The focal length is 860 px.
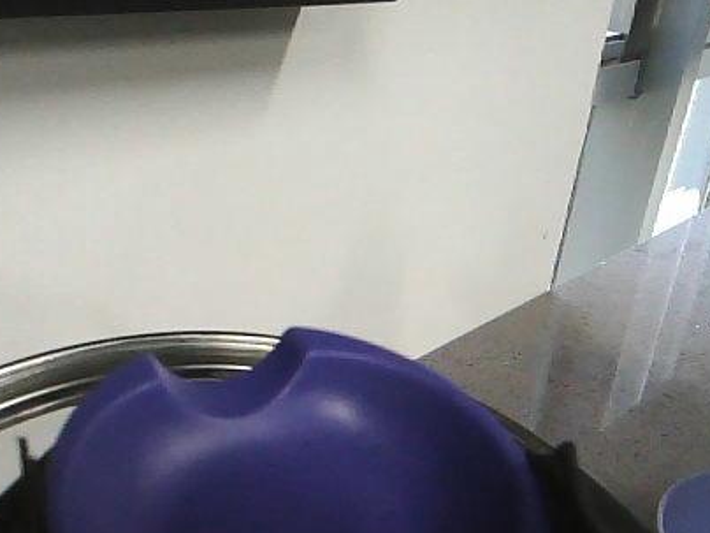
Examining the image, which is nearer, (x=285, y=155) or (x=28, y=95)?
(x=28, y=95)

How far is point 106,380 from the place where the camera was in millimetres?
109

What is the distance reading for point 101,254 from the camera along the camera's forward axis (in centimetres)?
43.3

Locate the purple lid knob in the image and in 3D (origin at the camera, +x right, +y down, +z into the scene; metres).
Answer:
(292, 526), at (-0.007, 0.031, 0.102)

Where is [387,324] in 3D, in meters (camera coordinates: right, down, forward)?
(0.025, 0.045, 0.674)

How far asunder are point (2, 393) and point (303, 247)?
1.290 ft

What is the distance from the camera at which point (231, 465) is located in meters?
0.105

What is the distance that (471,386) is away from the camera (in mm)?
681

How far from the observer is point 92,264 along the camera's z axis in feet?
1.418

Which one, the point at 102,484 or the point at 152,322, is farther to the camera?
the point at 152,322

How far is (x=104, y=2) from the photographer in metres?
0.315

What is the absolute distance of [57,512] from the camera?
9.1 centimetres

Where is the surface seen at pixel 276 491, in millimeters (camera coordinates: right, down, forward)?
(-9, 27, 104)

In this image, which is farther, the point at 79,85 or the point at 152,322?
the point at 152,322

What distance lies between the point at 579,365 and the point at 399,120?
0.278 m

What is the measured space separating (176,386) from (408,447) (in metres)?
0.030

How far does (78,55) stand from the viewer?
1.258ft

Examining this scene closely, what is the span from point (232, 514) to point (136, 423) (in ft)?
0.052
